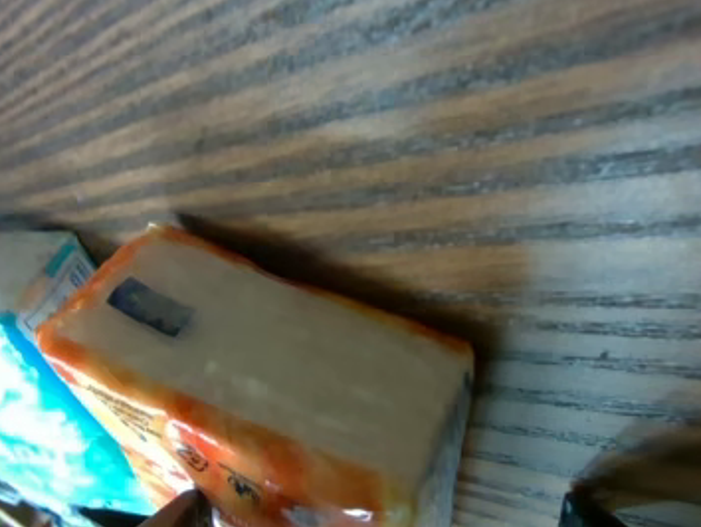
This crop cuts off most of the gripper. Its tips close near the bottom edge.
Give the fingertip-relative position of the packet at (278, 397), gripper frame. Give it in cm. left: 1.2 cm, up: 2.9 cm, back: 1.0 cm
